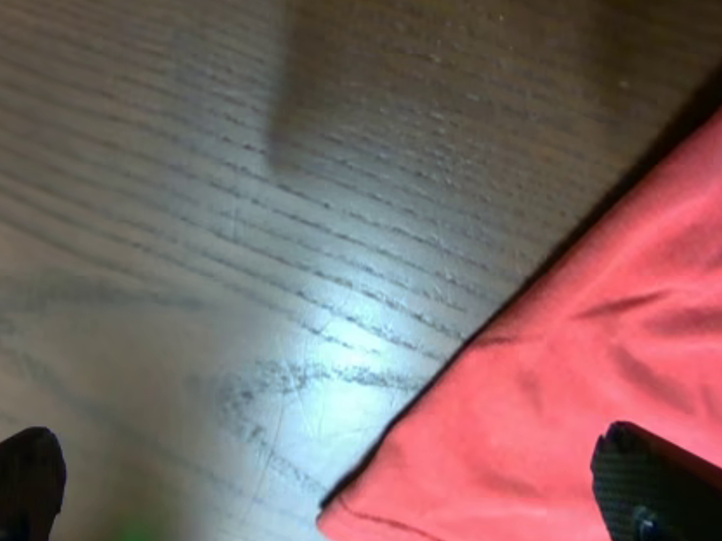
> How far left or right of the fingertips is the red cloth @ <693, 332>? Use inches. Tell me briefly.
4.1 inches to the right, roughly.
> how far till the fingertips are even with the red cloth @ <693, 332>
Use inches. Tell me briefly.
2.5 inches forward.
